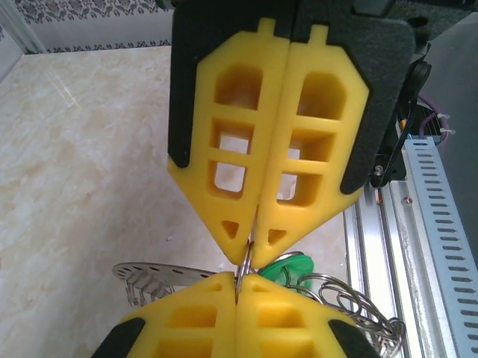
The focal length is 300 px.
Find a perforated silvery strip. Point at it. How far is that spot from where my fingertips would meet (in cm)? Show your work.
Where the fingertips would meet: at (236, 288), depth ≈ 9.4 cm
Perforated silvery strip: at (455, 266), depth ≈ 30.9 cm
Ahead = object depth - fingertip depth = 30.9 - 9.4 = 21.5 cm
Right of the fingertips ≈ 23.6 cm
Down from the fingertips ≈ 5.6 cm
Straight-line distance = √(ahead² + right² + down²) = √(21.5² + 23.6² + 5.6²) = 32.4 cm
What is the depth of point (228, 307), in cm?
7.0
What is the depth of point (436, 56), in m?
0.49
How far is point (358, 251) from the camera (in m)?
0.33
